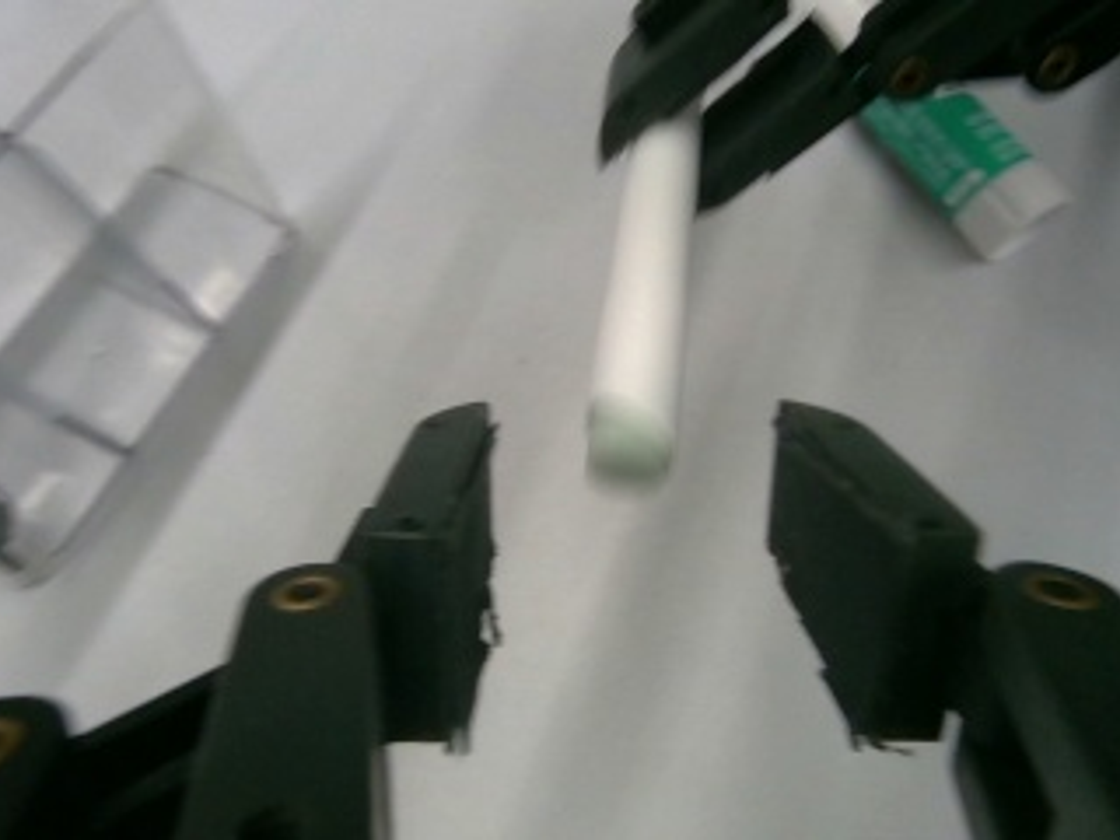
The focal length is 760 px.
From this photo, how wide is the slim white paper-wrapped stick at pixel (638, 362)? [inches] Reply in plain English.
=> The width across the slim white paper-wrapped stick at pixel (638, 362) works out to 0.4 inches.
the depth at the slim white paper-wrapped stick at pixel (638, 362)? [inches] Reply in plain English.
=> The range from the camera to the slim white paper-wrapped stick at pixel (638, 362) is 4.3 inches.
